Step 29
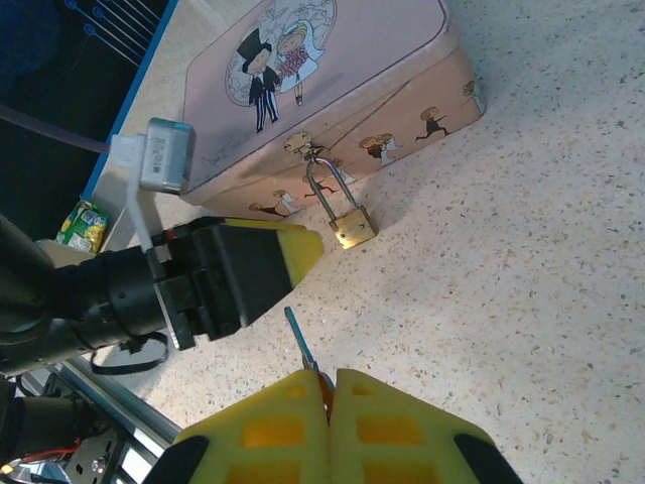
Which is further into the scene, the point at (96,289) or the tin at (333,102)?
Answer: The tin at (333,102).
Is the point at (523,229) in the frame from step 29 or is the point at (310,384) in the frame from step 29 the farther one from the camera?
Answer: The point at (523,229) in the frame from step 29.
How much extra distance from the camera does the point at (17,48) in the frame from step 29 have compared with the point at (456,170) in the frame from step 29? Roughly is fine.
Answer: 343 millimetres.
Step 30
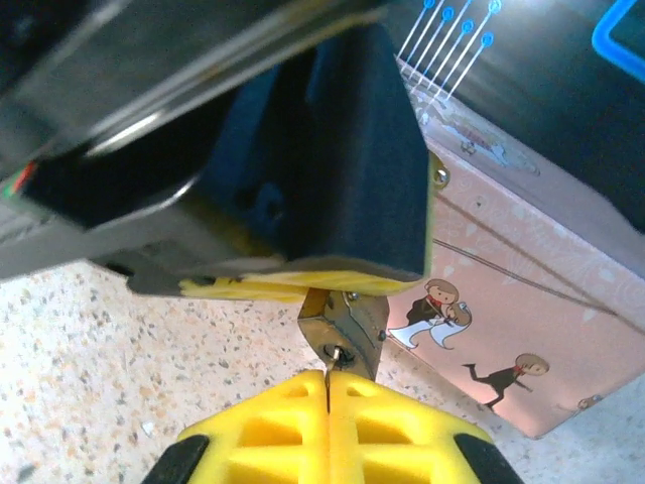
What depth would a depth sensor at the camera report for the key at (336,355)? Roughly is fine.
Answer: 103 millimetres.
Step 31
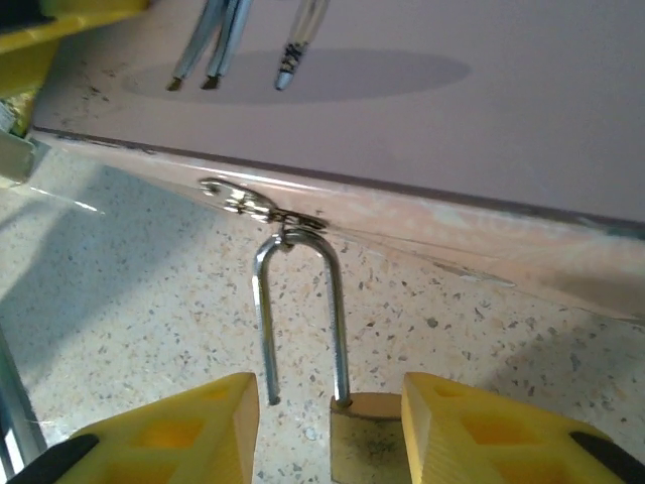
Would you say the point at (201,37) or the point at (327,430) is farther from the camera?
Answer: The point at (327,430).
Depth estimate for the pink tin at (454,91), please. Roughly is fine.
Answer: 57 millimetres.
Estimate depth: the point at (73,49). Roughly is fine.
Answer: 138 millimetres.
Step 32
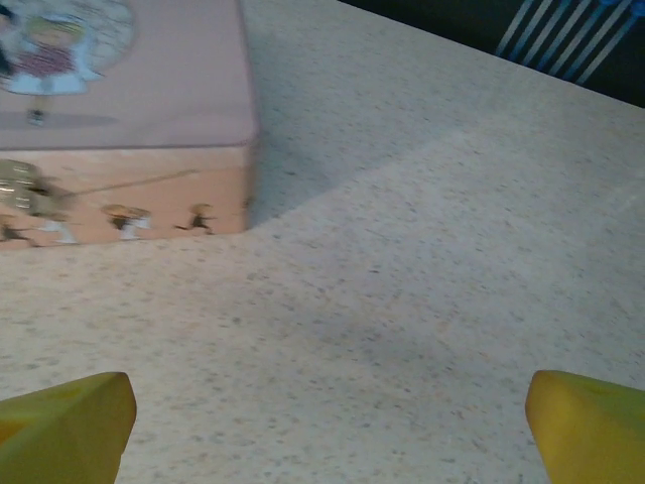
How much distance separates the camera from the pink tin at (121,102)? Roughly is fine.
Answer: 207 millimetres.
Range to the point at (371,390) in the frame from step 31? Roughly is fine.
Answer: 140 millimetres.
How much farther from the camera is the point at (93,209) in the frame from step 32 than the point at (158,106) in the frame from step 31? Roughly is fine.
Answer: 120 millimetres.
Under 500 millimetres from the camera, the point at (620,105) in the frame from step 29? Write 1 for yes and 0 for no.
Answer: 1
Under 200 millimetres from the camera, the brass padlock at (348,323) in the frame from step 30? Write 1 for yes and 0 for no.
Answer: 1
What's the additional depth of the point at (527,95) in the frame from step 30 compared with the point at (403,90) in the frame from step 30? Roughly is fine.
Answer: 487 millimetres.
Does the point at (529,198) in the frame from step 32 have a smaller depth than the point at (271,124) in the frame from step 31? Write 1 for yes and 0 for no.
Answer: 0
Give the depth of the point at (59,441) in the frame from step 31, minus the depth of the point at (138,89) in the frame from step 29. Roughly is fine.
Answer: -514 millimetres.
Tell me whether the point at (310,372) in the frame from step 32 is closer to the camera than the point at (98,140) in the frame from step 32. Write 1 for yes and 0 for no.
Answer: 0
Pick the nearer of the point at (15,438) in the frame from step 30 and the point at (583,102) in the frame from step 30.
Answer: The point at (15,438) in the frame from step 30.
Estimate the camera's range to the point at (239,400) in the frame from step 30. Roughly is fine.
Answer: 164 millimetres.
